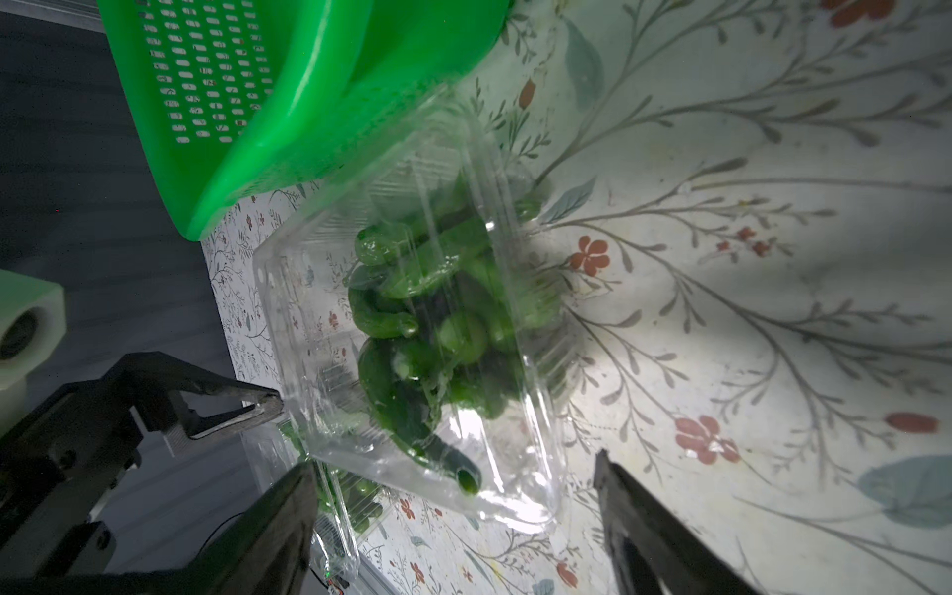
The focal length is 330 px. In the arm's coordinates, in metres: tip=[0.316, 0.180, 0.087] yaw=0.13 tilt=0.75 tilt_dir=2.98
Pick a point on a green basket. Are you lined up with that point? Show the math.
Green basket: pixel (259, 85)
Going straight down, the gripper lands at: (580, 374)
Error right in the image ≈ -0.244 m
Error up in the image ≈ 0.145 m
Image right, in the arm's axes = (cos(yaw), sin(yaw)) = (cos(0.13), sin(0.13)) = (0.992, 0.130)
Image up, in the arm's axes = (-sin(yaw), cos(yaw)) = (-0.130, 0.992)
Move = error right × image right + error up × image up = -0.244 × (0.992, 0.130) + 0.145 × (-0.130, 0.992) = (-0.261, 0.112) m
Goal = tip + move = (0.316, 0.180) + (-0.261, 0.112) = (0.055, 0.292) m
Distance to move = √((-0.261)² + 0.112²) = 0.284 m
Lined up (within 0.02 m)? 0.284 ≥ 0.02, so no
